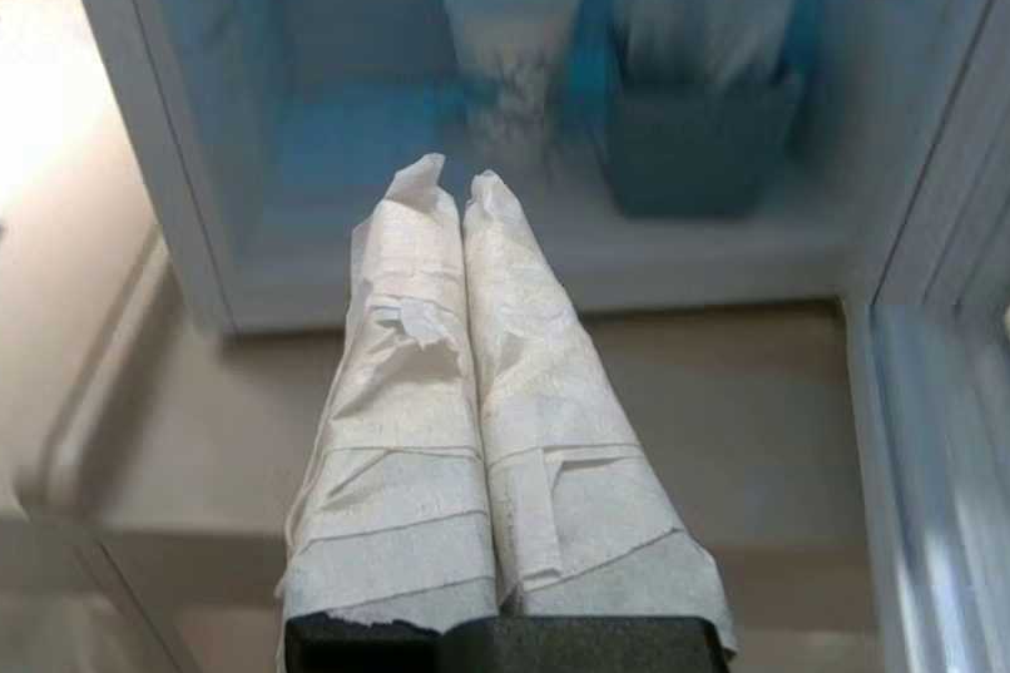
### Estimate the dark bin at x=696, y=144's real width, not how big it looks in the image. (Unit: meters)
About 0.086m across.

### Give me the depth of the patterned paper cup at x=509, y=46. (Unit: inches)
17.2in, roughly.

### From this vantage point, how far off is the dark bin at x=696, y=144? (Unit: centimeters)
About 39.3cm.

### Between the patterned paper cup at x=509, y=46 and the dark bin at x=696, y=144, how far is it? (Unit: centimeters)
The distance is about 11.2cm.

